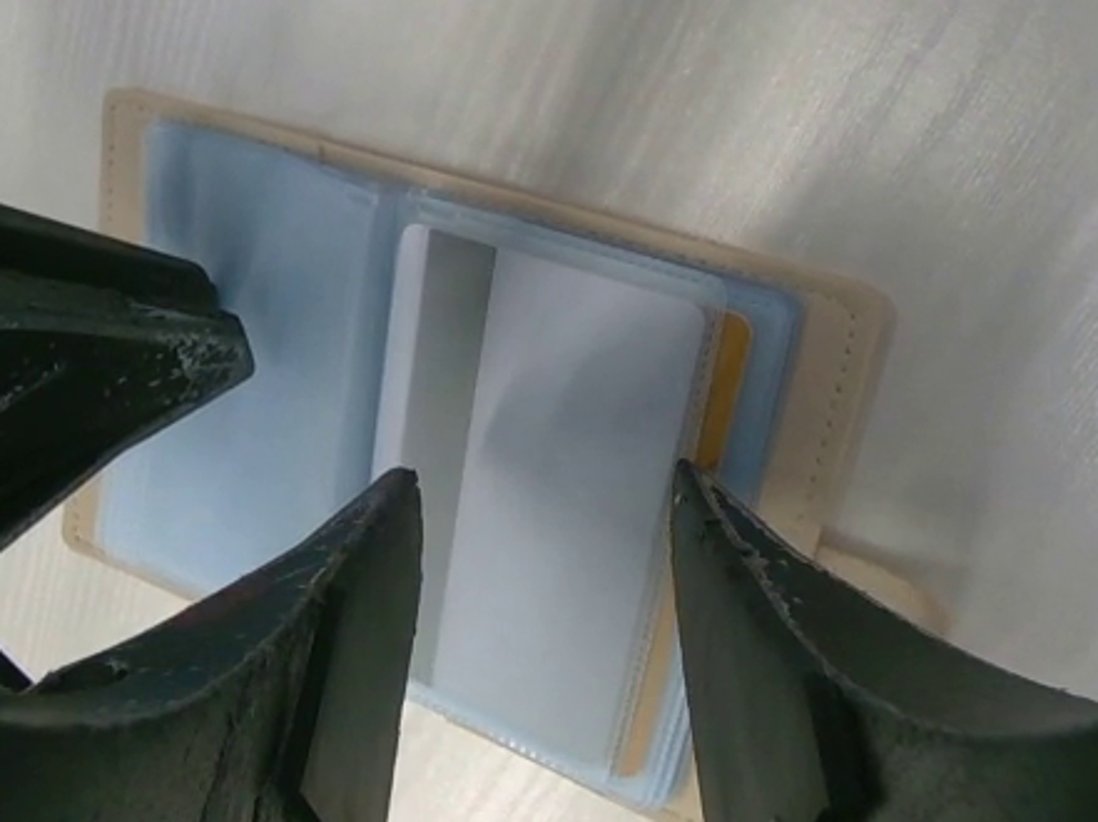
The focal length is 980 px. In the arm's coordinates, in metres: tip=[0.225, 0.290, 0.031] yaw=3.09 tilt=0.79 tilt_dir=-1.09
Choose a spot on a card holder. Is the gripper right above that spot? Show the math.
Card holder: at (531, 349)
Where the gripper would land: (601, 455)
Gap right in the image ≈ -0.013 m
Gap up in the image ≈ 0.017 m
Image right, in the arm's axes = (cos(yaw), sin(yaw)) = (cos(3.09), sin(3.09)) = (-0.999, 0.052)
Image up, in the arm's axes = (-sin(yaw), cos(yaw)) = (-0.052, -0.999)
Move = gap right × image right + gap up × image up = -0.013 × (-0.999, 0.052) + 0.017 × (-0.052, -0.999) = (0.012, -0.018) m
New position = tip + move = (0.225, 0.290) + (0.012, -0.018) = (0.237, 0.272) m
Distance to move = √(0.012² + (-0.018)²) = 0.022 m
Lined up (within 0.02 m)? 0.022 ≥ 0.02, so no
